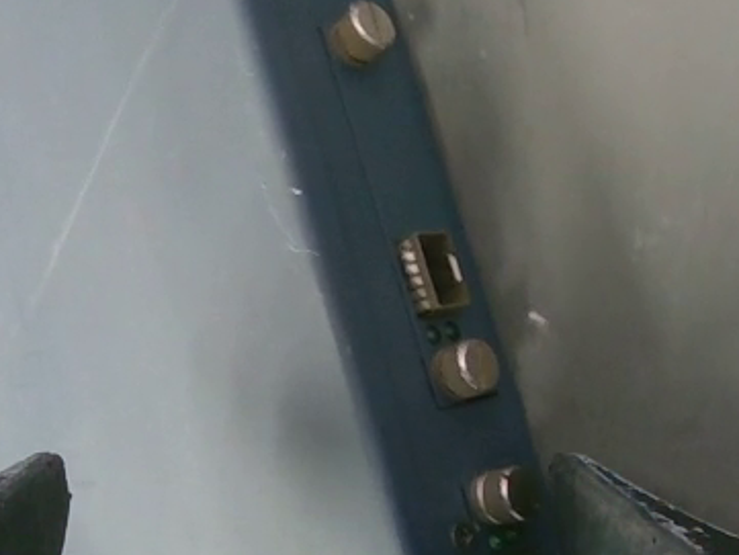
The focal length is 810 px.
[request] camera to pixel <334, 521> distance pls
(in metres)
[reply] 0.140 meters
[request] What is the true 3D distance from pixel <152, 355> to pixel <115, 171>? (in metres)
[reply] 0.044 meters
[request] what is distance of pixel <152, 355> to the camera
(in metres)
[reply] 0.183 meters
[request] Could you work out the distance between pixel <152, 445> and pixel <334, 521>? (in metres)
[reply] 0.066 meters
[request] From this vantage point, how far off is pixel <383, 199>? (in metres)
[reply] 0.153 meters
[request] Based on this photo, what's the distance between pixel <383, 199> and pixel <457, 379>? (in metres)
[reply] 0.036 meters
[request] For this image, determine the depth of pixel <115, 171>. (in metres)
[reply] 0.187 meters
